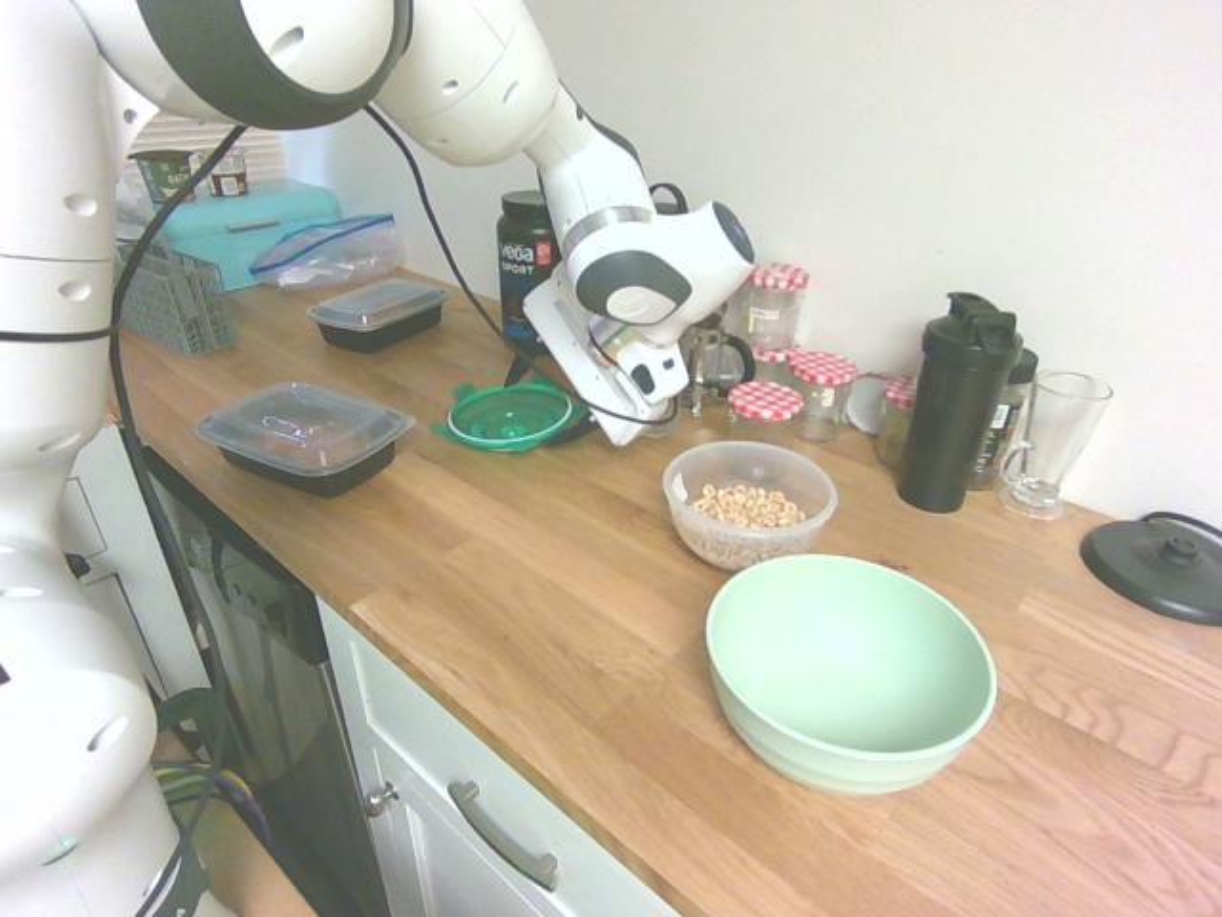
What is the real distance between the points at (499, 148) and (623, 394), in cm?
36.2
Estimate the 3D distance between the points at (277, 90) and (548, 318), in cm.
53.4
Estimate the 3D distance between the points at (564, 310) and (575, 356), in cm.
5.1
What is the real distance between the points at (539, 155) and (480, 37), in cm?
24.0
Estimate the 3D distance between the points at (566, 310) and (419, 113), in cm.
37.8
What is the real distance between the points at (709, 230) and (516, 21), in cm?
27.6
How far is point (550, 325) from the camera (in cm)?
82.4
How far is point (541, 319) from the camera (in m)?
0.83
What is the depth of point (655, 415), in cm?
79.6
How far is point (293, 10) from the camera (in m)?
0.28
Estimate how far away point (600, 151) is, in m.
0.66
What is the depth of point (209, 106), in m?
0.32
